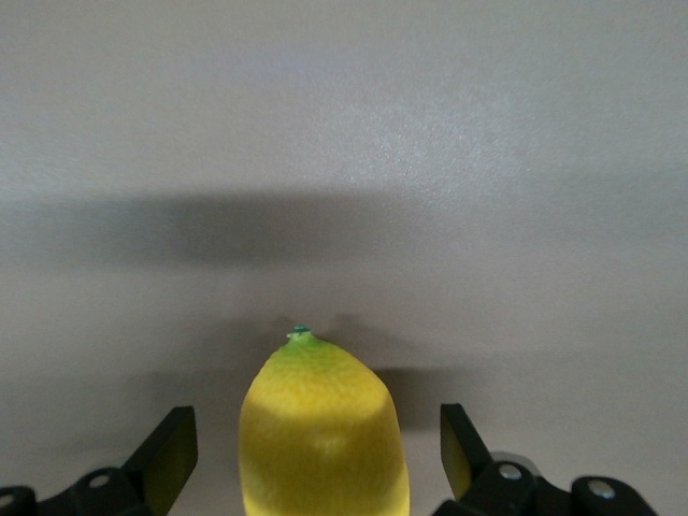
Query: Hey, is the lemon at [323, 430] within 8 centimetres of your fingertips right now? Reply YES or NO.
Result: YES
